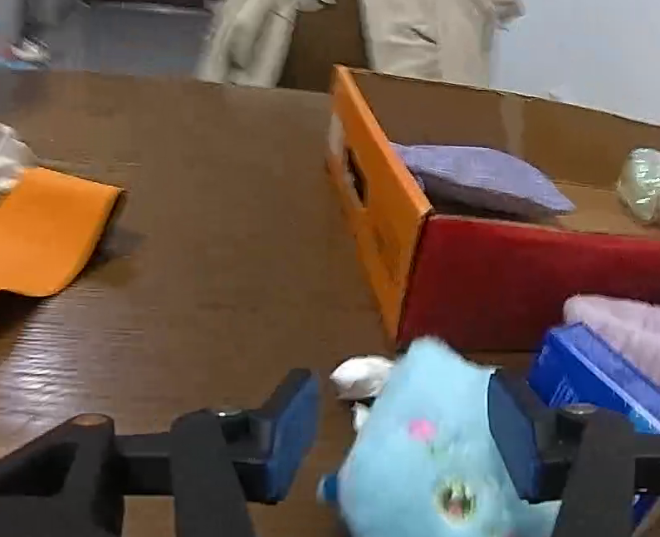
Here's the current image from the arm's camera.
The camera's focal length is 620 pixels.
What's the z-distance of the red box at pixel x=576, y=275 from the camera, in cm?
26.0

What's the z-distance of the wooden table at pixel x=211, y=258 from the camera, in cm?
32.0

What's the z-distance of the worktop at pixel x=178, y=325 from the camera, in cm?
27.1

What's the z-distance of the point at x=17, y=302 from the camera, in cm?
26.0

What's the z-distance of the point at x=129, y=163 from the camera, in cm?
39.5

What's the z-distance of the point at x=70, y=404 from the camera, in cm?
22.0

